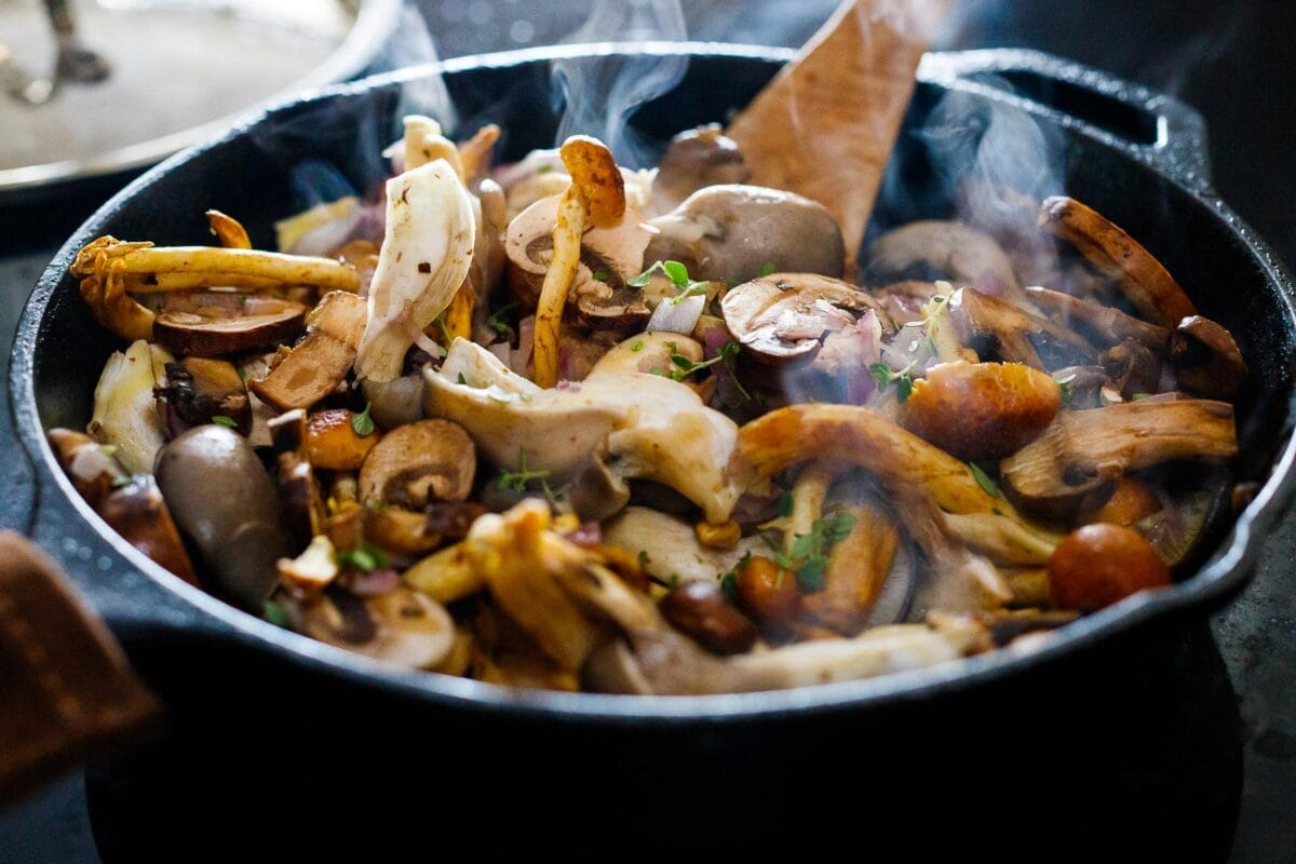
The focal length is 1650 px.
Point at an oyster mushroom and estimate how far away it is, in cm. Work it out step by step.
Pixel: (890, 472)
Endpoints: (753, 420), (1058, 539)
Size in pixels = √((1058 − 753)² + (539 − 420)²) = 327 px
Real size ≈ 7.4 cm
Distance = focal length × real size / size in pixels = 1650 × 7.4 / 327 = 37.3 cm
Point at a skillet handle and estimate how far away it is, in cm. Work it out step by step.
Pixel: (1083, 104)
Endpoints: (933, 52), (1207, 150)
Size in pixels = √((1207 − 933)² + (150 − 52)²) = 291 px
Real size ≈ 9.1 cm
Distance = focal length × real size / size in pixels = 1650 × 9.1 / 291 = 51.6 cm
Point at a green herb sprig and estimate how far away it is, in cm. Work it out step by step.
Pixel: (674, 278)
Endpoints: (628, 280), (709, 284)
Size in pixels = √((709 − 628)² + (284 − 280)²) = 81 px
Real size ≈ 2.0 cm
Distance = focal length × real size / size in pixels = 1650 × 2.0 / 81 = 40.7 cm
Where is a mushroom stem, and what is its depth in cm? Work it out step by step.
Pixel: (214, 264)
Endpoints: (77, 255), (359, 277)
Size in pixels = √((359 − 77)² + (277 − 255)²) = 283 px
Real size ≈ 7.1 cm
Distance = focal length × real size / size in pixels = 1650 × 7.1 / 283 = 41.4 cm
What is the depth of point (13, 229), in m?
0.549
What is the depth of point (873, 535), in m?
0.367
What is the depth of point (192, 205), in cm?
45.4
